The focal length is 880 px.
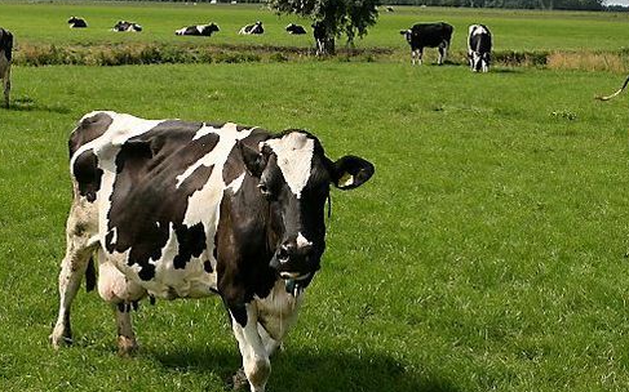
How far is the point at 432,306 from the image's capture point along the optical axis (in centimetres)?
974

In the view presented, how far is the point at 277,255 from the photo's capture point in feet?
20.5

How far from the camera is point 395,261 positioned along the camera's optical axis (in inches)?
443

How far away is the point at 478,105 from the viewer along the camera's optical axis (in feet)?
89.0

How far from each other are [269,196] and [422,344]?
115 inches

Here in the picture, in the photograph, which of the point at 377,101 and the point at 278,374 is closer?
the point at 278,374

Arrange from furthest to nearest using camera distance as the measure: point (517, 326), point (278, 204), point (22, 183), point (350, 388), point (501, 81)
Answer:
point (501, 81), point (22, 183), point (517, 326), point (350, 388), point (278, 204)

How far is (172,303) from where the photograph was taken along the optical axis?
957cm

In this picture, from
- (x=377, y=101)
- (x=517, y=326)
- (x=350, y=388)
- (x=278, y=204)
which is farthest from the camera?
(x=377, y=101)

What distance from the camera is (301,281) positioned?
6.33m

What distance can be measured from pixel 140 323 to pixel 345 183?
3.08 meters

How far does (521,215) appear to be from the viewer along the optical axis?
45.1 ft

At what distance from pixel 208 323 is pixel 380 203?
5801mm

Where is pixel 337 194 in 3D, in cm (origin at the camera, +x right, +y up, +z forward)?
(38, 4, 1459)

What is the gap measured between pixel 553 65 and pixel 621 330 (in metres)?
35.0

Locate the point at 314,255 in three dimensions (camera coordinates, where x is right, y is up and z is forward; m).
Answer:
(0.00, -0.41, 6.18)

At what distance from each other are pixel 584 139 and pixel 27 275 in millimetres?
14958

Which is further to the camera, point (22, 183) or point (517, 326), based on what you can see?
point (22, 183)

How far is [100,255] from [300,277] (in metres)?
2.60

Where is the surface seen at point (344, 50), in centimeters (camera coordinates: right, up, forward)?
(176, 867, 5231)

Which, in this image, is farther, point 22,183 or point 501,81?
point 501,81

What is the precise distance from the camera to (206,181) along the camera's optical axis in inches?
283

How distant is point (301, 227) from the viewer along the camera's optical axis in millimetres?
6258
